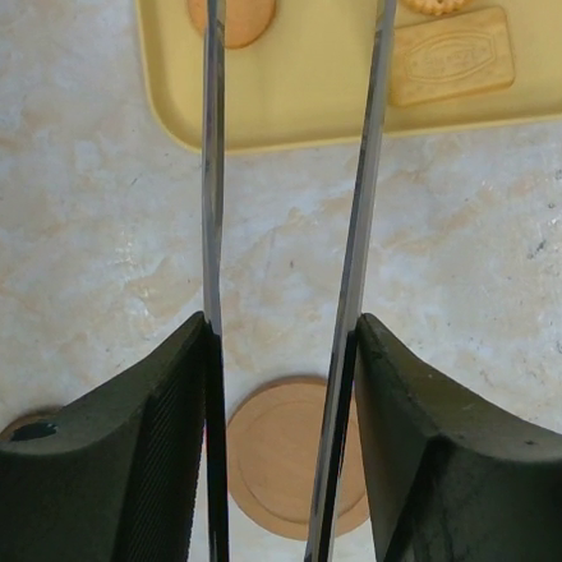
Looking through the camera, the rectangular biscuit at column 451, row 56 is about 9.8 inches away.
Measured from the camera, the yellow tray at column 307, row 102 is 10.5 inches away.
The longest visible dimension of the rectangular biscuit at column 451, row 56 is 2.1 inches.
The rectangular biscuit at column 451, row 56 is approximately 1.4 inches in width.
